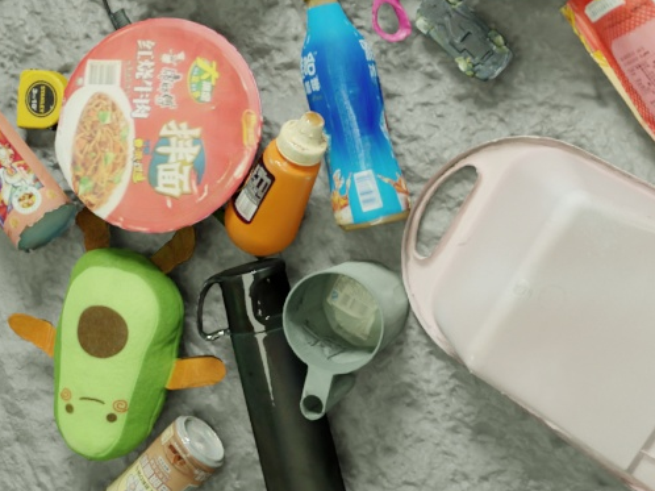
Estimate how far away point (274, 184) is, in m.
0.99
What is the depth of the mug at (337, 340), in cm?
101.3
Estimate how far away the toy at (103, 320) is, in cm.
111.1
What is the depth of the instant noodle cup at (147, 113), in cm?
108.8
